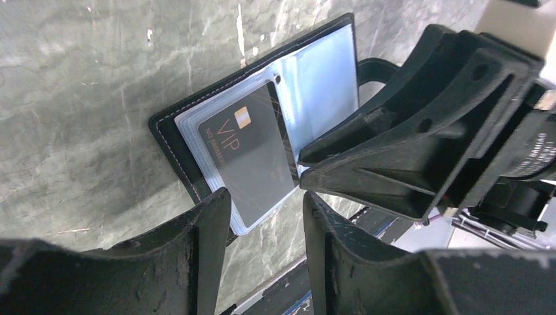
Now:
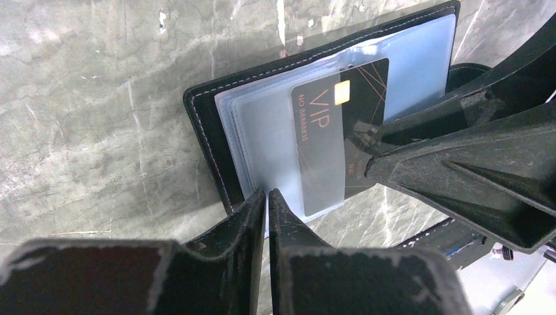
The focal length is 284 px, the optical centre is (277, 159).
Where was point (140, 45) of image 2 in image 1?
[132, 56]
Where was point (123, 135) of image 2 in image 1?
[116, 134]
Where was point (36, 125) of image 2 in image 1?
[39, 128]
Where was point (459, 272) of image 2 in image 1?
[394, 243]
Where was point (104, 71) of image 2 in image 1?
[101, 78]
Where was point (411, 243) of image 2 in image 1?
[354, 221]
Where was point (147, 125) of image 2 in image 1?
[137, 124]
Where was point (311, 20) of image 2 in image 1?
[262, 35]
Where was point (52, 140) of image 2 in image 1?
[53, 141]
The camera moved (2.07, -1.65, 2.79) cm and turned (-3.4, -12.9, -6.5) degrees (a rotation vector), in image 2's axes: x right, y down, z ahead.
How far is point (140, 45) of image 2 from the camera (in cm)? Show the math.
Match in image 1: (132, 56)
Lens distortion: small
Corrected for the turn = (132, 56) rotated by (3.4, 12.9, 6.5) degrees = (215, 34)
Shift in x = 215 - 140 = 75 px
Pixels from centre = 215 - 277 = -62 px
Depth = (focal length * move right - pixels from centre * move ahead) / shift = (284 * 2.07 - (-62) * 2.79) / 75 = (587.88 - (-172.98)) / 75 = 760.86 / 75 = 10.1 cm
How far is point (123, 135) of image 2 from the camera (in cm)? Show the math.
Match in image 1: (116, 134)
Lens distortion: small
Corrected for the turn = (116, 134) rotated by (3.4, 12.9, 6.5) degrees = (195, 107)
Shift in x = 195 - 123 = 72 px
Pixels from centre = 195 - 277 = -82 px
Depth = (focal length * move right - pixels from centre * move ahead) / shift = (284 * 2.07 - (-82) * 2.79) / 72 = (587.88 - (-228.78)) / 72 = 816.66 / 72 = 11.3 cm
